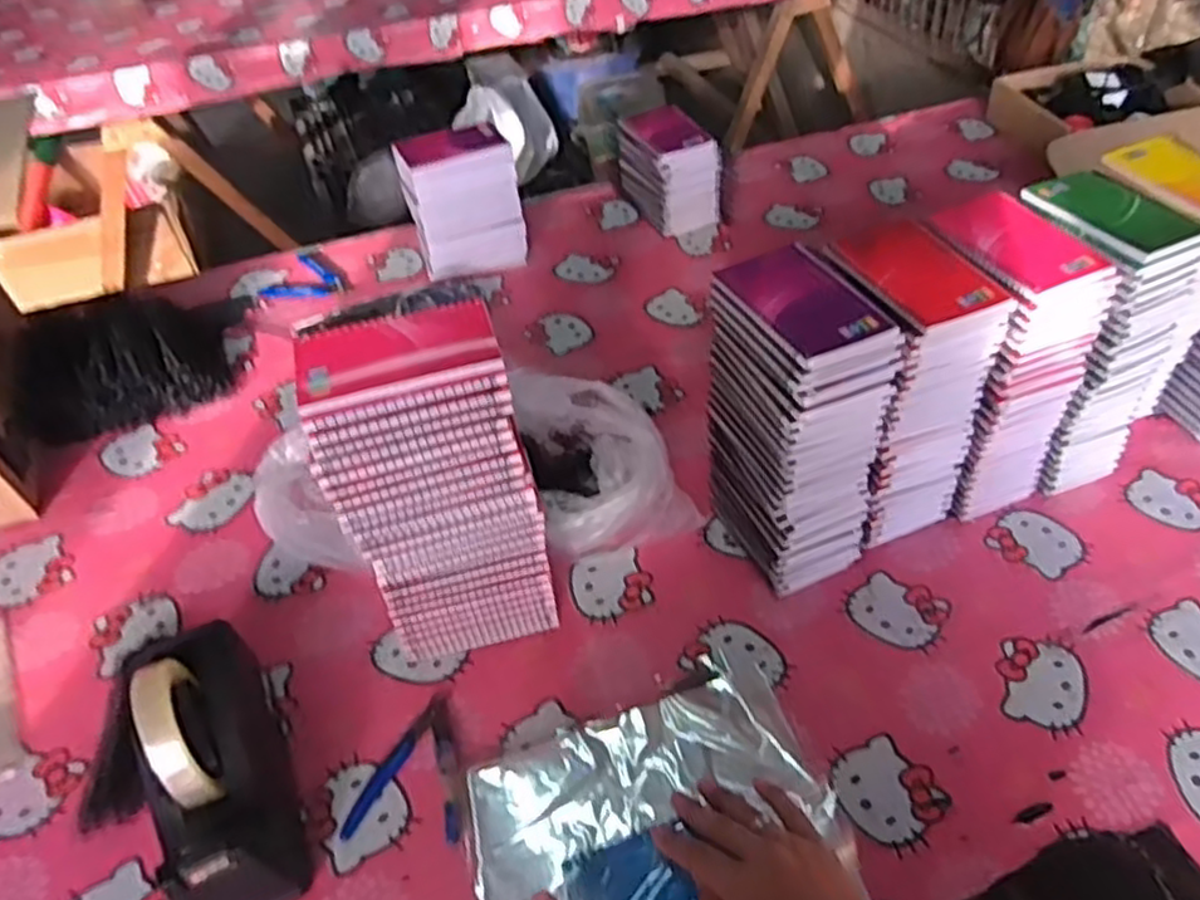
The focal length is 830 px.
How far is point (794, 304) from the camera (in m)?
0.62
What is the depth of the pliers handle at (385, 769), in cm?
65.6
